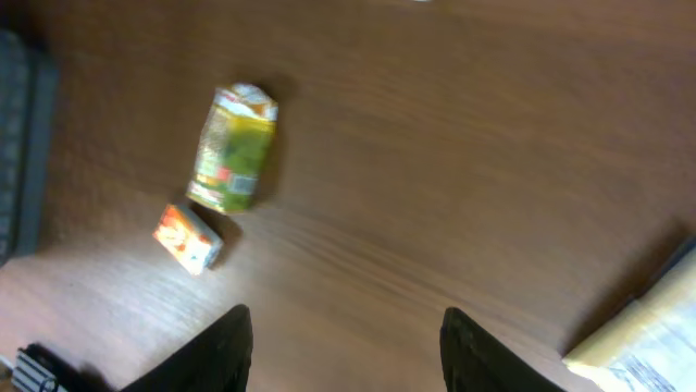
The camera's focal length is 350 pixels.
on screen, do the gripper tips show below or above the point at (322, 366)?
The gripper tips appear above the point at (322, 366) in the shot.
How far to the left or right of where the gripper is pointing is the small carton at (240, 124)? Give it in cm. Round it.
Just about 11 cm to the left.
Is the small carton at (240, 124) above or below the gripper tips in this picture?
In the picture, the small carton at (240, 124) is above the gripper tips.
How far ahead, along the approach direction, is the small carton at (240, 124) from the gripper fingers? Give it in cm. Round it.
30 cm forward.
